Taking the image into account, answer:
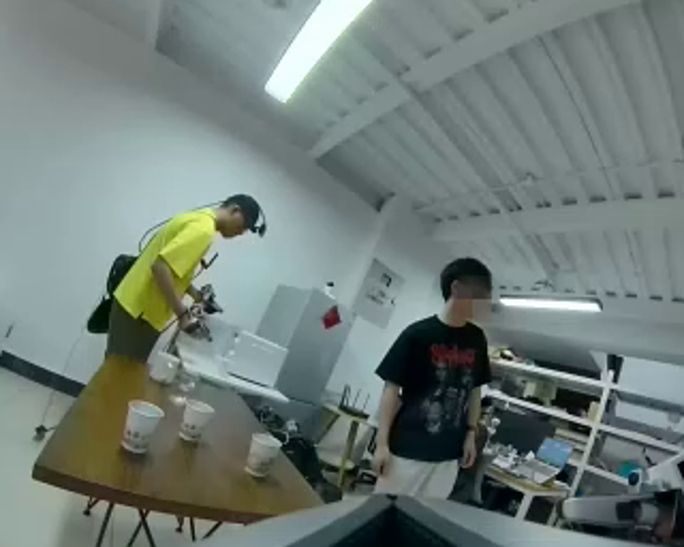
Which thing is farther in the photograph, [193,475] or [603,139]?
[603,139]

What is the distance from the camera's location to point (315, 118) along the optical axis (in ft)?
9.50

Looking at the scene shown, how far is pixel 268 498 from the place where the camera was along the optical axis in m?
0.58

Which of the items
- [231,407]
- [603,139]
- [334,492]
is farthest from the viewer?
[334,492]

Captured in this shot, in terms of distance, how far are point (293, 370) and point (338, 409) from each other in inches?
22.36

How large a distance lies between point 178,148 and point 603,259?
390.5 cm

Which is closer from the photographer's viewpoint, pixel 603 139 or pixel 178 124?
pixel 603 139

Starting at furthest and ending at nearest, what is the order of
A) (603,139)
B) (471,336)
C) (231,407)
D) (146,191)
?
(146,191)
(603,139)
(471,336)
(231,407)

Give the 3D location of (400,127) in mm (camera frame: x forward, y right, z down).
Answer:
(2547, 448, -1199)

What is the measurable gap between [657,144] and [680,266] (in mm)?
1376

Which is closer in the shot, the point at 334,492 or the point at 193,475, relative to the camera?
the point at 193,475

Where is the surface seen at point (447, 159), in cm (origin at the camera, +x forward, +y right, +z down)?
(261.9, 86.3, -98.8)

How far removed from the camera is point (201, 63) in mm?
2626

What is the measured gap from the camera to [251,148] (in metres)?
2.85

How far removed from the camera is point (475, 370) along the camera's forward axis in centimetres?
135.5

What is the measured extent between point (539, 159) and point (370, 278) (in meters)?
1.84

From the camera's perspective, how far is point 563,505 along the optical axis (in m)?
0.23

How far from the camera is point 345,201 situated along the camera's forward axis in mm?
3313

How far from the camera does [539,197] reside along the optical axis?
2.42 metres

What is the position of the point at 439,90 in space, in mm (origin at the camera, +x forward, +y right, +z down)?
(2014, 609, -1243)

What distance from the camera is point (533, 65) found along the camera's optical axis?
1.54m

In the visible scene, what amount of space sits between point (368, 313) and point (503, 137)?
1963mm

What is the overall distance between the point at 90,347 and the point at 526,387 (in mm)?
4397
